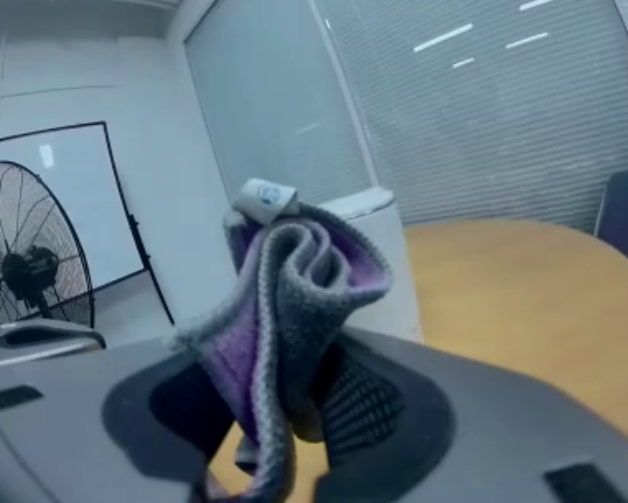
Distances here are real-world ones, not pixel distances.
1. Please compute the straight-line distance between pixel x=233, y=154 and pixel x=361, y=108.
about 36.0 inches
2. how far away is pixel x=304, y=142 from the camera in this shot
about 45.1 inches
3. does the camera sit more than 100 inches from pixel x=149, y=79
no
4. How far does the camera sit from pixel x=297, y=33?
about 35.3 inches
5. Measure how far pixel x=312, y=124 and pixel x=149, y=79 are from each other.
about 54.9 inches
